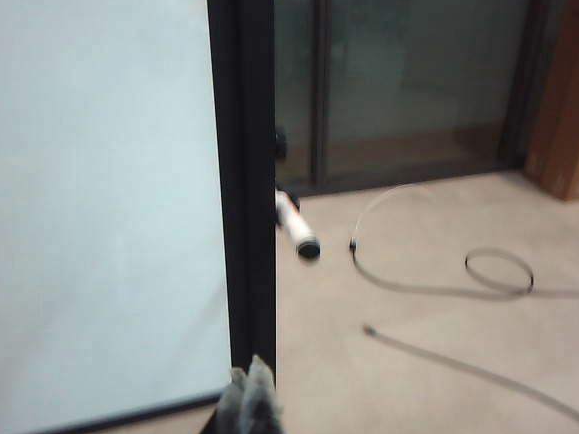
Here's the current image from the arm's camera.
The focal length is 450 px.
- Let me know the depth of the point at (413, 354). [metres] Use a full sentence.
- From the lens, the point at (413, 354) is about 1.32 m away.
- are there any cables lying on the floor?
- yes, there are dark cables lying on the pale floor.
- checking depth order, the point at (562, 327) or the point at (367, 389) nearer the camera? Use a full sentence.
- The nearer to the camera, of the point at (562, 327) and the point at (367, 389), is the point at (367, 389).
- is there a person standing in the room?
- no, there's nobody in view.
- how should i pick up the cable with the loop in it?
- lift it gently and ease the loop open rather than yanking it, so it doesn't kink.
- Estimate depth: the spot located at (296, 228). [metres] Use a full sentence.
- Relative to the camera, the spot located at (296, 228) sits at a depth of 0.30 m.
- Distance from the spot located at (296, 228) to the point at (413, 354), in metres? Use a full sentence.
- From the point at (413, 354) to the spot located at (296, 228) it is 1.15 m.
